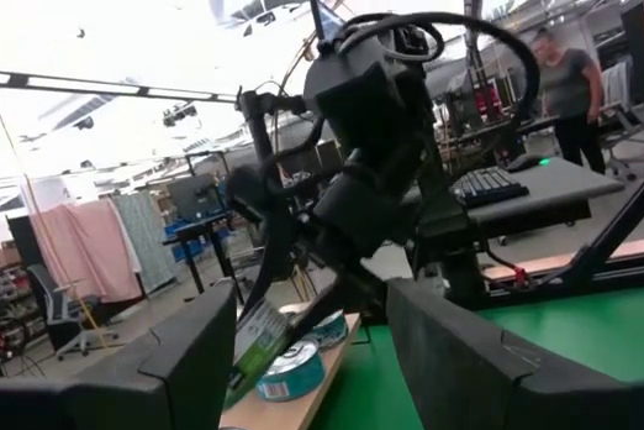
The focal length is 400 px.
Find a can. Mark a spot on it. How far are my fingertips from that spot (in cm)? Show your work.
Where the fingertips would meet: at (314, 296), depth ≈ 11.0 cm
Can: at (291, 378), depth ≈ 42.5 cm
Forward = object depth - fingertip depth = 42.5 - 11.0 = 31.5 cm
Right of the fingertips ≈ 0.5 cm
Down from the fingertips ≈ 14.3 cm
Straight-line distance = sqrt(forward^2 + right^2 + down^2) = sqrt(31.5^2 + 0.5^2 + 14.3^2) = 34.6 cm
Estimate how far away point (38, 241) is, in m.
4.681
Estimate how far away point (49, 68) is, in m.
3.100
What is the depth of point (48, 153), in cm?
465.0
